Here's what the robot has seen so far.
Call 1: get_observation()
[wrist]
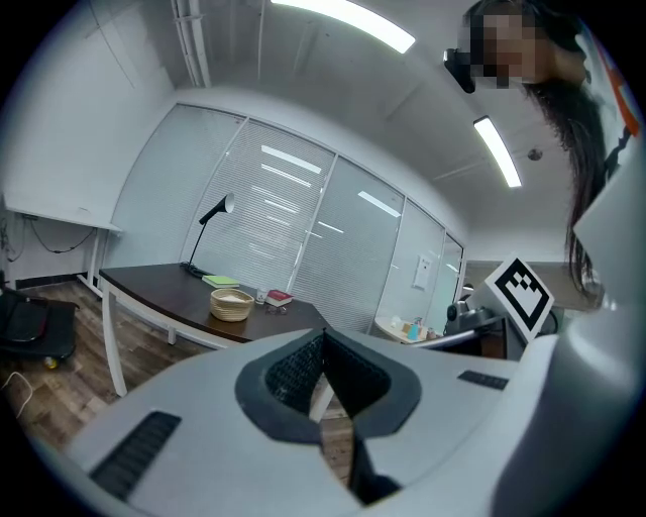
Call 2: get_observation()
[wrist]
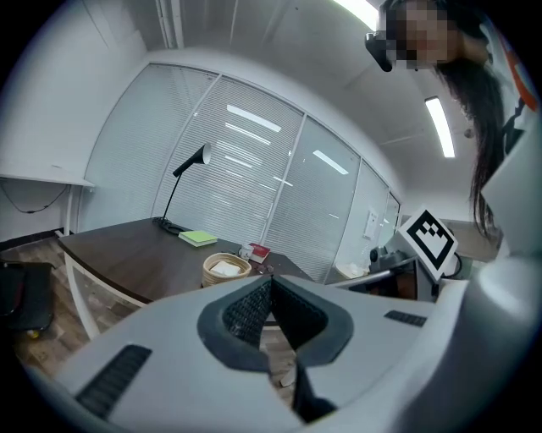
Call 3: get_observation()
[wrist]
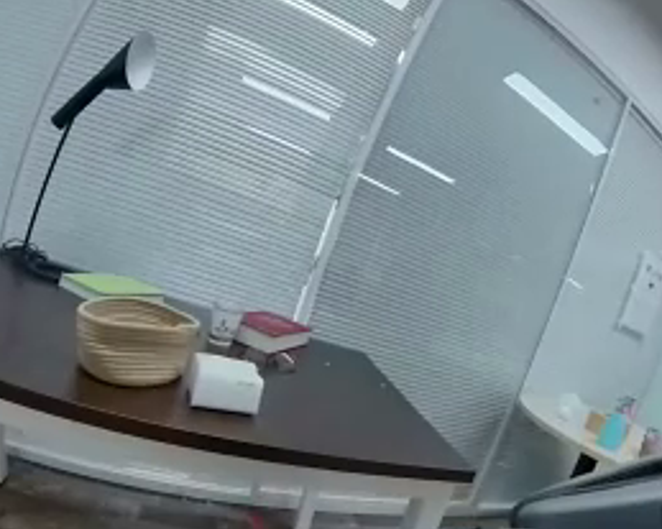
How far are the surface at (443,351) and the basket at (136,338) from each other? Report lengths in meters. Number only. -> 1.26
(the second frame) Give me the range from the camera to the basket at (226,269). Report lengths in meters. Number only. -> 0.43
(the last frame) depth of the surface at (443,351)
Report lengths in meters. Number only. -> 1.54
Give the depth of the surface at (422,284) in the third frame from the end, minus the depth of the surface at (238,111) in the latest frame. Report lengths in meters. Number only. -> 0.70
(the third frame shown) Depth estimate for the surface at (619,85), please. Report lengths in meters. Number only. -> 1.59
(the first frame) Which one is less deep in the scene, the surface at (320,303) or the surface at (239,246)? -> surface at (239,246)
